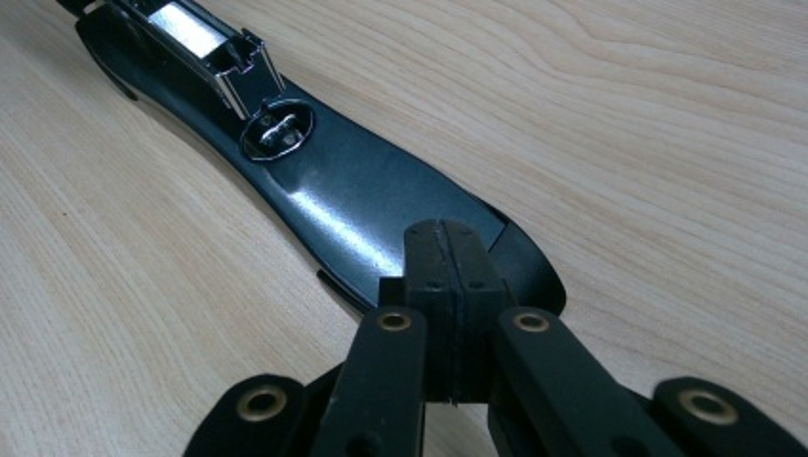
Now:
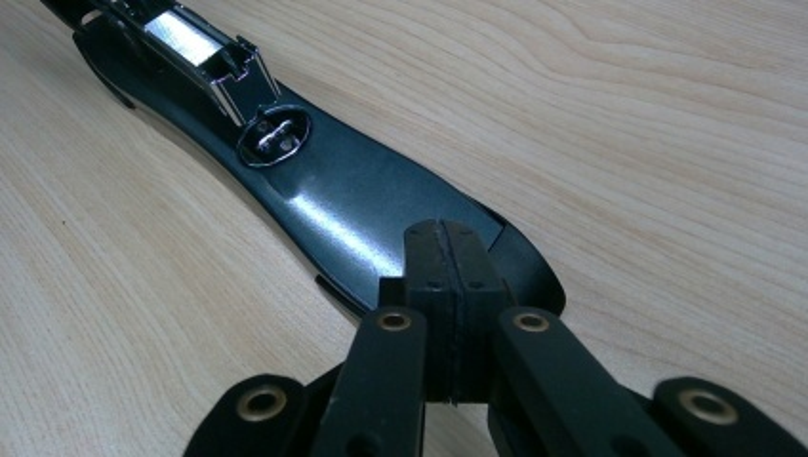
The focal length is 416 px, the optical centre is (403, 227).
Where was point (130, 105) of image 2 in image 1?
[132, 96]
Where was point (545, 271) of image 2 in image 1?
[547, 269]
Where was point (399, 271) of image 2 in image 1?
[400, 269]
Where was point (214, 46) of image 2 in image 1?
[219, 39]
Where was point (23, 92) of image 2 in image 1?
[24, 82]
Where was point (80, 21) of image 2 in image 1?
[83, 11]
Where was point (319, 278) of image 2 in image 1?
[320, 273]
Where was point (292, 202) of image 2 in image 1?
[294, 197]
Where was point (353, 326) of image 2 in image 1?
[355, 322]
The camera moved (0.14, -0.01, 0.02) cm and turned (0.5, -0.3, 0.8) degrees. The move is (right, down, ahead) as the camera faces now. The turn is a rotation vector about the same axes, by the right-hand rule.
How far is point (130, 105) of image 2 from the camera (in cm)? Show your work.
Same point in image 1: (132, 96)
Lens distortion: small
Without the rotation = (132, 96) rotated by (-0.5, 0.3, -0.8) degrees = (134, 104)
Parallax in x = 134 - 130 = 4 px, too small to triangulate
Estimated depth: about 18.7 cm
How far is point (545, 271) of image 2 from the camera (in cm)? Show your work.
Same point in image 1: (547, 269)
Lens distortion: small
Without the rotation = (547, 269) rotated by (-0.5, 0.3, -0.8) degrees = (550, 271)
Parallax in x = 550 - 545 = 5 px, too small to triangulate
Estimated depth: about 10.1 cm
